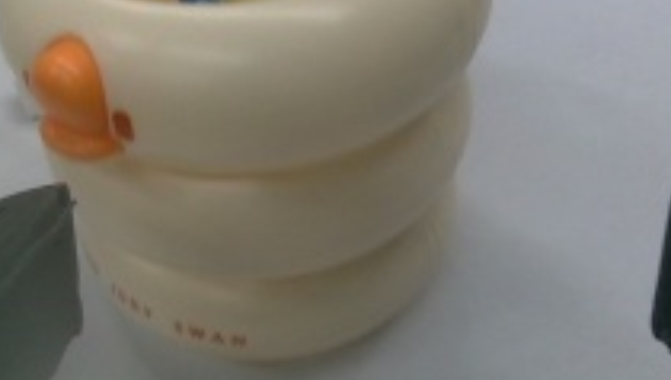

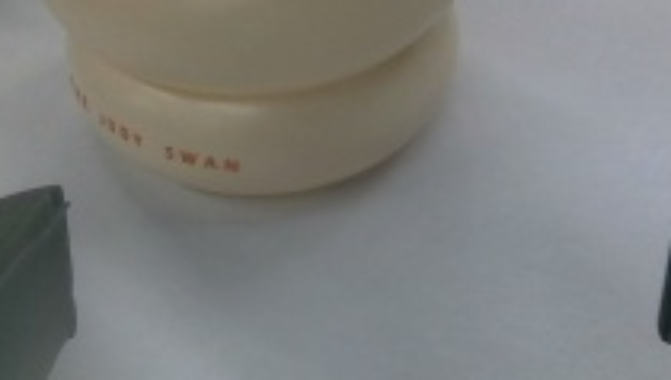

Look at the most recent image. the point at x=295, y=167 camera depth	154 millimetres
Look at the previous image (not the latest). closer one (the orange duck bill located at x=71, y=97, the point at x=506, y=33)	the orange duck bill located at x=71, y=97
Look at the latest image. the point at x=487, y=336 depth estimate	147 millimetres
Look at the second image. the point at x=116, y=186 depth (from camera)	173 millimetres
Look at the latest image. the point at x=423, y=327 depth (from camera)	149 millimetres
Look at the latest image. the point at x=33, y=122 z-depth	188 millimetres
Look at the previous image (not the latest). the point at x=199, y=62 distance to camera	109 millimetres
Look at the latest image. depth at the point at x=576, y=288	155 millimetres
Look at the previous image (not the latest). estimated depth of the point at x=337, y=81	114 millimetres
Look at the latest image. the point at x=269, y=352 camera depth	145 millimetres
